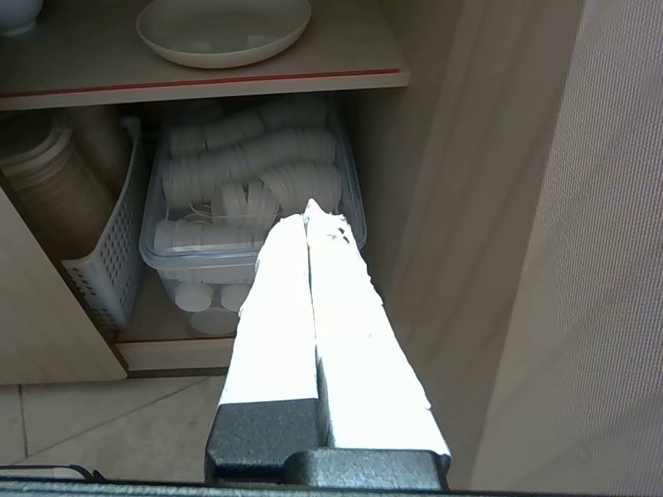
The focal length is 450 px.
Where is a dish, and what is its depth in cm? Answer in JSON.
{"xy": [204, 33], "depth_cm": 55.4}
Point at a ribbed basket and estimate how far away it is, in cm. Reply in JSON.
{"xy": [106, 271], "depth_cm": 67.1}
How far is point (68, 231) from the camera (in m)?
0.639
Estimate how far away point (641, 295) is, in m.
0.203
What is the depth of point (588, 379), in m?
0.244
